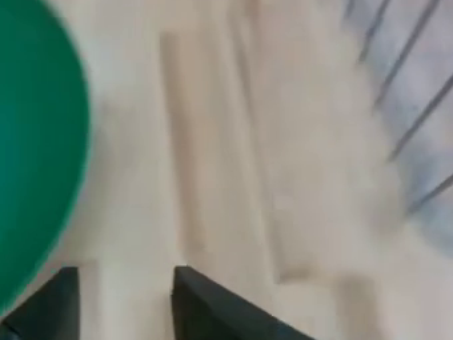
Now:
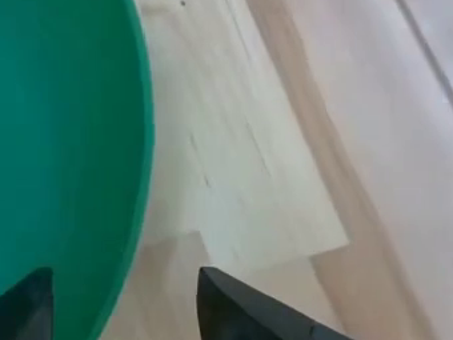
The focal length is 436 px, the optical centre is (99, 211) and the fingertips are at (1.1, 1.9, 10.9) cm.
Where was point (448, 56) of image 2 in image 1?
[270, 166]
